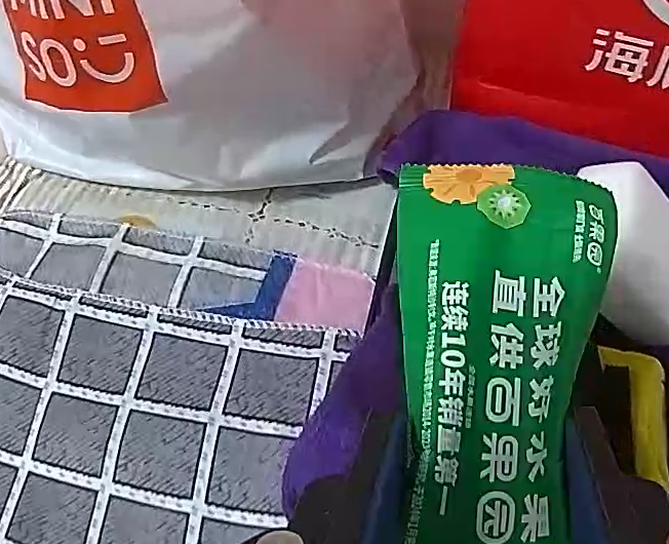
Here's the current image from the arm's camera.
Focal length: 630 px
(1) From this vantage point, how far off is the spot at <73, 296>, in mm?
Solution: 295 millimetres.
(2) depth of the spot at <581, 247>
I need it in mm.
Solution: 131 millimetres.
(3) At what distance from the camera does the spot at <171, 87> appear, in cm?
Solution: 24.8 centimetres.
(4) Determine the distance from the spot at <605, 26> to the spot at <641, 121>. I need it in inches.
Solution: 2.5 inches.
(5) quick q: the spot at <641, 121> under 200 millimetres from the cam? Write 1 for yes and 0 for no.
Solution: 0
